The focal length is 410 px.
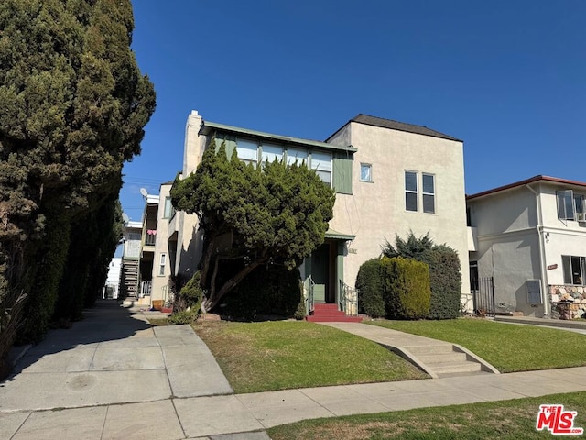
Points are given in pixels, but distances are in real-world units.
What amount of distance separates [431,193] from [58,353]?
1495cm

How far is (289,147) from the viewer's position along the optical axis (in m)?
15.7

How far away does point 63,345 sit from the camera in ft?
28.0

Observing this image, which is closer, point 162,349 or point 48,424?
point 48,424

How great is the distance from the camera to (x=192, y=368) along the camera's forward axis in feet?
24.8

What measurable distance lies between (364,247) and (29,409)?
1262 cm

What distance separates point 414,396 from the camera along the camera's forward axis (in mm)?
6633

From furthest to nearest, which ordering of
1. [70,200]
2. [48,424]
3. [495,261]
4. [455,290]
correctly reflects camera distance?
[495,261] > [455,290] > [70,200] > [48,424]

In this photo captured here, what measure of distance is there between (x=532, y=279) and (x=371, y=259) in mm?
7545

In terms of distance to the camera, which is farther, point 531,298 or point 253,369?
point 531,298

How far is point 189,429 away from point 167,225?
20162mm

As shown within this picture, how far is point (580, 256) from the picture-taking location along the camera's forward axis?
59.8 ft

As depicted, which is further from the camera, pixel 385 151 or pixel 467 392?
pixel 385 151

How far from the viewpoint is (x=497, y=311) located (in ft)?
62.7

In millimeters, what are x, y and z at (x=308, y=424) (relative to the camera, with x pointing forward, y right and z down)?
(5027, 184, 2496)

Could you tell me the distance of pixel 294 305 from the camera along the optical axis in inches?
536

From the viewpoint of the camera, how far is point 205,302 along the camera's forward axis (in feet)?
41.6

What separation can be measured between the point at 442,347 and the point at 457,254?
8291 millimetres

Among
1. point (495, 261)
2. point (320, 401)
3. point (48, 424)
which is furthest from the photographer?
point (495, 261)

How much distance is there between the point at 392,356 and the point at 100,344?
20.5 feet

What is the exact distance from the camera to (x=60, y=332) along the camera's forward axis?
9891 mm

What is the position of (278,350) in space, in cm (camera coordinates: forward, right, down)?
(869, -30, 275)

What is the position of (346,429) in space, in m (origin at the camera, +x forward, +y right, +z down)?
(4.86, 0.63, 2.47)
